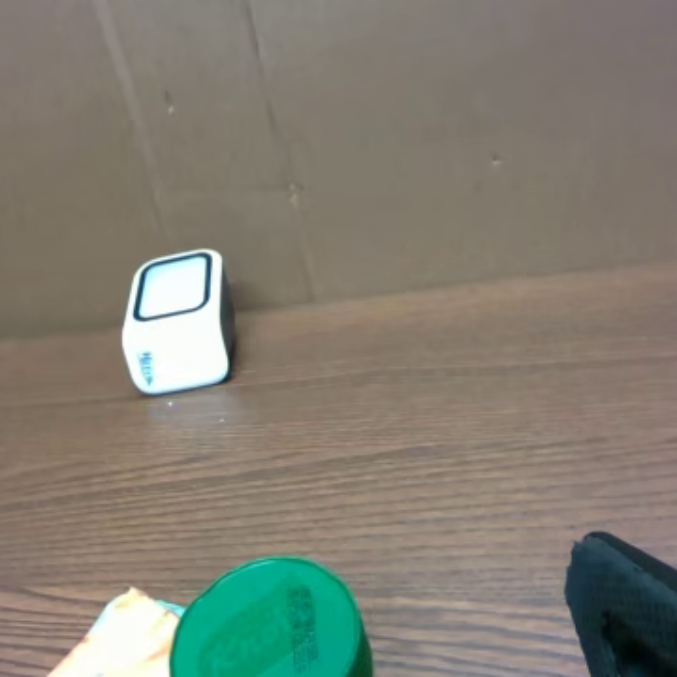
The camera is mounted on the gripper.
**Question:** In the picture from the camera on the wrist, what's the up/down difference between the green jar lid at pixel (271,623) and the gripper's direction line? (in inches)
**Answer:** down by 4.0

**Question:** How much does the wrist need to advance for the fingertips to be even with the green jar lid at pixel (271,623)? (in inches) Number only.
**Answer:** 2.9

